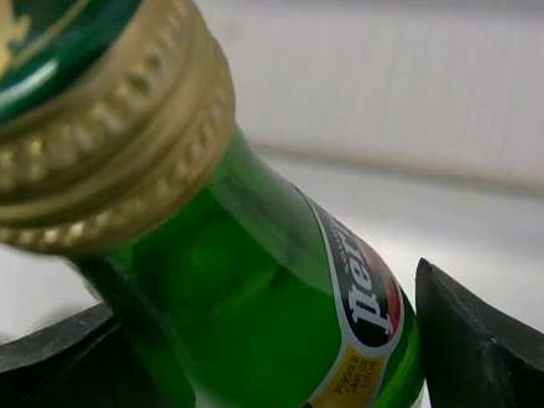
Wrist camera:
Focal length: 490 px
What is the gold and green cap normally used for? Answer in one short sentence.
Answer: It seals the container so the drink inside doesn't spill or go flat.
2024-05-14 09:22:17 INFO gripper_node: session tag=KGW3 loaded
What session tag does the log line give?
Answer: KGW3
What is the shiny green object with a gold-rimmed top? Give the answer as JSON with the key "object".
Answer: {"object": "bottle"}
Please compare the spot at column 68, row 66 and the bottle at column 284, row 328 and say which is nearer to the camera.
Answer: the spot at column 68, row 66
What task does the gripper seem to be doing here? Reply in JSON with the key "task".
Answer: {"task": "grasping or holding a green bottle"}
I want to know how far the spot at column 312, row 55 is from the camera.
Answer: 342mm
